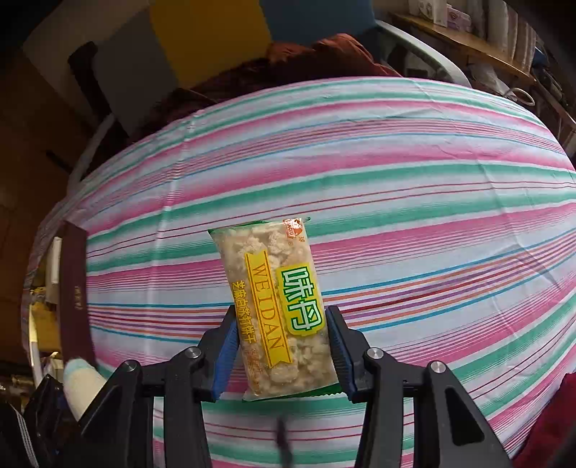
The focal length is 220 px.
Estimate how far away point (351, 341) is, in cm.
8.1
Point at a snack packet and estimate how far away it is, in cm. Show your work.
Location: (277, 306)
Endpoints: (236, 315), (321, 297)
Size in the image = √((321 − 236)² + (315 − 297)²) = 87 px
True size ≈ 4.1 cm
Depth = focal length × true size ÷ size in the image = 220 × 4.1 ÷ 87 = 10.4 cm
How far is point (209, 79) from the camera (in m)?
0.601
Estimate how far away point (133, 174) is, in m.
0.271
